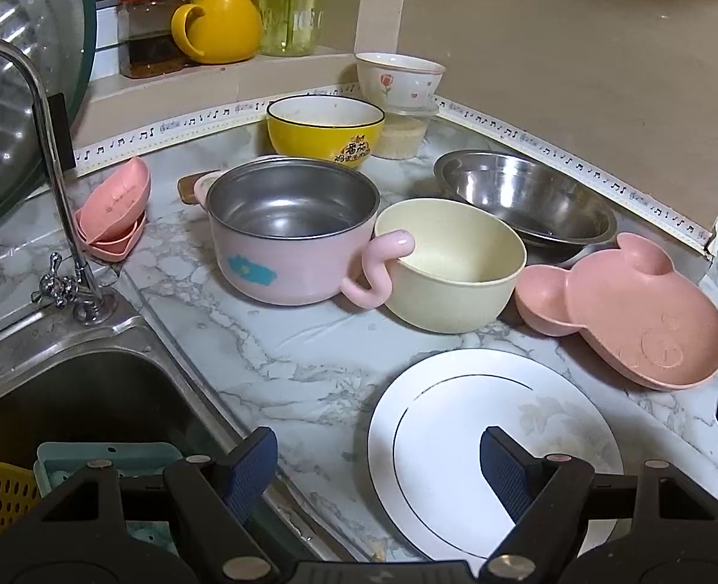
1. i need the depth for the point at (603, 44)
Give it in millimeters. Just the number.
384
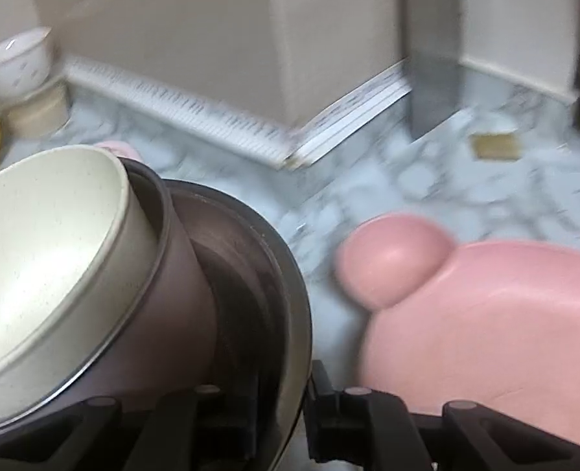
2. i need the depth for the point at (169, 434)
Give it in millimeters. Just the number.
76
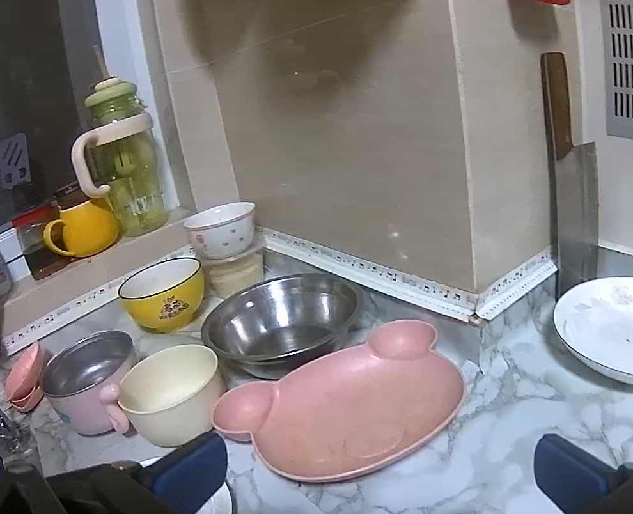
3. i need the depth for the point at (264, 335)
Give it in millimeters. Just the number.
577
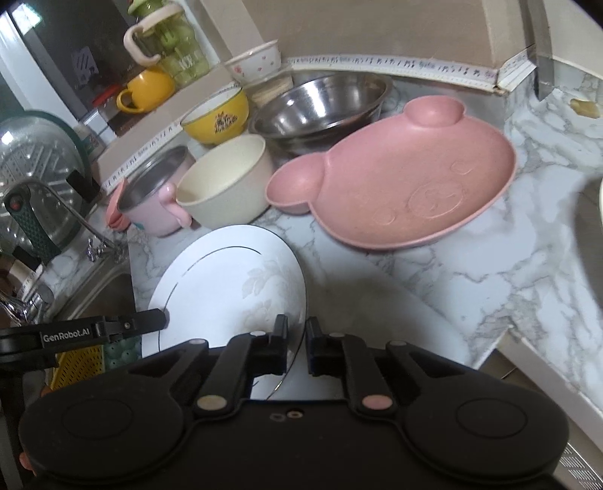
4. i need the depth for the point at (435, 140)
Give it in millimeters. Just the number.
246
